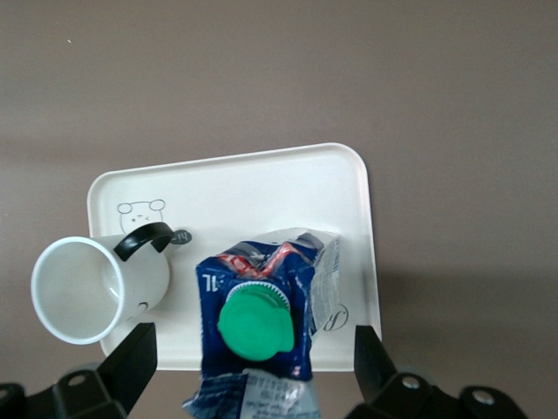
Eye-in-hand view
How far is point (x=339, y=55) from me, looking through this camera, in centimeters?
~33.3 centimeters
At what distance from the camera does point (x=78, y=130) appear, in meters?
~0.393 meters
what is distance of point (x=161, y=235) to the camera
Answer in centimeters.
~32.0 centimeters
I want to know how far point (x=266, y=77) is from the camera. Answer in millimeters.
~347 millimeters
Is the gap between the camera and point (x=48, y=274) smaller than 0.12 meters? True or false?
False
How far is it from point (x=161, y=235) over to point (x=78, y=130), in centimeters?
~18.7 centimeters
